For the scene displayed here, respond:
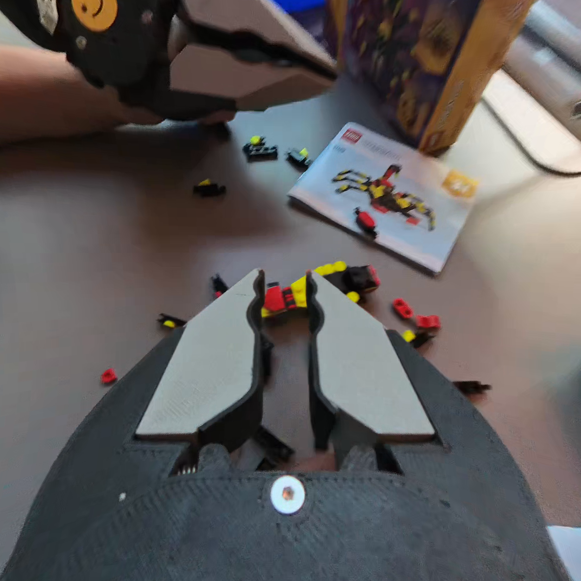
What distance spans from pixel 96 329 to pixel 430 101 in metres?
0.30

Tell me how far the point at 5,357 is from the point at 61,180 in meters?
0.16

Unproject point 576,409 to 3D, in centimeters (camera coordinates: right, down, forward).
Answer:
(17.7, 7.5, 17.7)

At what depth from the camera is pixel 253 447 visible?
169 millimetres

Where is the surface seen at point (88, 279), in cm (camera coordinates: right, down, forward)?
(-15.5, -0.7, 21.5)

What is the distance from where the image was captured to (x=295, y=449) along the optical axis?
0.553ft

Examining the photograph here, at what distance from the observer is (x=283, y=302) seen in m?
0.18

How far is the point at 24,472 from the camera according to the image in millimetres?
164

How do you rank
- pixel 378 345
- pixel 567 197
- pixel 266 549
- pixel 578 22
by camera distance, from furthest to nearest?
pixel 567 197, pixel 578 22, pixel 378 345, pixel 266 549

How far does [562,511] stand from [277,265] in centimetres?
22.4

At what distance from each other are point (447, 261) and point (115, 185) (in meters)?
0.29

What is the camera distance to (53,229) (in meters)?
0.23

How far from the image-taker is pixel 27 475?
6.43 inches

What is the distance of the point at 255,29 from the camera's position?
17.0 cm

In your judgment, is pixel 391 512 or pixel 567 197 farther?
pixel 567 197

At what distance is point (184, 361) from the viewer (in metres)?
0.08

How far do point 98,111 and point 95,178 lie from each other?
0.190 ft

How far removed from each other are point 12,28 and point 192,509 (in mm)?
584

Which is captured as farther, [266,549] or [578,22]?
[578,22]

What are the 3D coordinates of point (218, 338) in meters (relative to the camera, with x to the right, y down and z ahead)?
(-0.023, 0.016, 0.090)

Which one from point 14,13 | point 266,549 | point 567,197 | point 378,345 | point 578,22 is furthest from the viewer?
point 567,197

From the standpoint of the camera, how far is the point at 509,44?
19.8 cm
